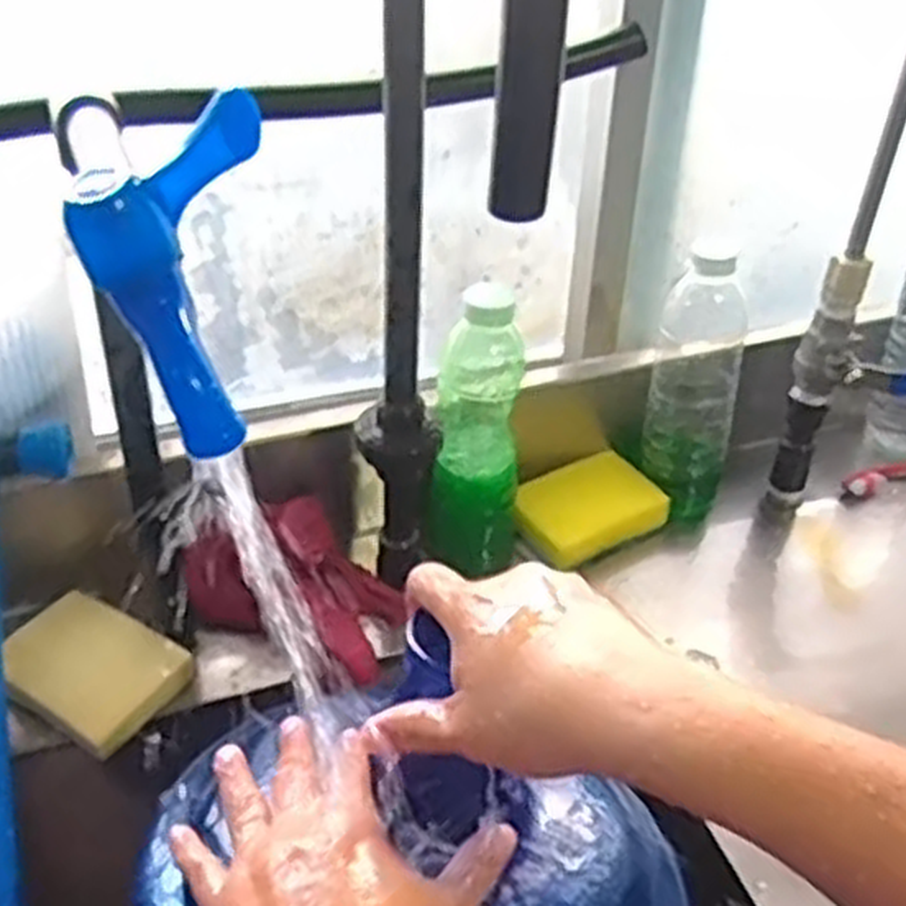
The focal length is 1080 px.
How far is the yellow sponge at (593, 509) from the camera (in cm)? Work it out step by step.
Opposite edges: (523, 538), (648, 479)
True span ~ 10.1 cm
Span in the image = sqrt((648 - 523)**2 + (538 - 479)**2) = 138 px
Depth = focal length * true span / span in the image = 1080 * 10.1 / 138 = 79.0 cm
